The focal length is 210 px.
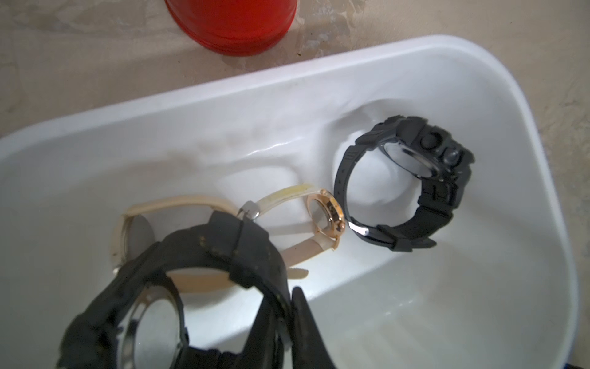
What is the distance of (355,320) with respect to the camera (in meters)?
0.14

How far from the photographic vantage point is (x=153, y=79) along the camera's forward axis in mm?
131

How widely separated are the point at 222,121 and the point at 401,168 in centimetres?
13.1

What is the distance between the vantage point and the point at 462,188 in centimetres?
11.4

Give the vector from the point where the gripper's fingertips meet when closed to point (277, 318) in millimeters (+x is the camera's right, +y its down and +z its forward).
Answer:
(-3, -4, -22)

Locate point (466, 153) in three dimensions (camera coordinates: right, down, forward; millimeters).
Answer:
(96, -13, 108)

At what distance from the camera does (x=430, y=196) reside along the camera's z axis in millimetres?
132

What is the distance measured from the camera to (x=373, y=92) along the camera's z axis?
0.12 metres

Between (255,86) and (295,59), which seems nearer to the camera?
(255,86)

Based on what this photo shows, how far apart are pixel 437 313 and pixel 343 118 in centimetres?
13.9

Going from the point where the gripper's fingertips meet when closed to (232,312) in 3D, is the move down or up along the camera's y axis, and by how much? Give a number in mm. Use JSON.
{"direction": "down", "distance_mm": 27}

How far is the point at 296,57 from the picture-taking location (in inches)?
5.77

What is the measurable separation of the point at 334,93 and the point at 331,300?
0.404 feet

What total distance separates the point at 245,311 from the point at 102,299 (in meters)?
0.08

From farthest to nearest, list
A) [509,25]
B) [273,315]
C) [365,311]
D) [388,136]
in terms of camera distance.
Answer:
1. [509,25]
2. [365,311]
3. [388,136]
4. [273,315]

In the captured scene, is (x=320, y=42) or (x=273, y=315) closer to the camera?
(x=273, y=315)

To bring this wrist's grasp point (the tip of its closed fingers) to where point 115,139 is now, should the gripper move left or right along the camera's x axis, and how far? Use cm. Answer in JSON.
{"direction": "left", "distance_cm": 6.2}

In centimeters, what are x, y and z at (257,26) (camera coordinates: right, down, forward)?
(-1.7, -8.7, 12.6)

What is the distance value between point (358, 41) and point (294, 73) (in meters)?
0.11

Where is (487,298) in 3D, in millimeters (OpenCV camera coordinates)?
(122, 67, 124)

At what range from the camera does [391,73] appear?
0.332 feet

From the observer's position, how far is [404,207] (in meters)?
0.15

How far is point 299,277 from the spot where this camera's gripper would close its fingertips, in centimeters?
4.3

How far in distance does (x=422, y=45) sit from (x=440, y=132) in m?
0.04

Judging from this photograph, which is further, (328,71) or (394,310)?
(394,310)

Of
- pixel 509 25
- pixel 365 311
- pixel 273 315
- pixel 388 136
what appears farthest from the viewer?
pixel 509 25

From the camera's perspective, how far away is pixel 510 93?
106 mm
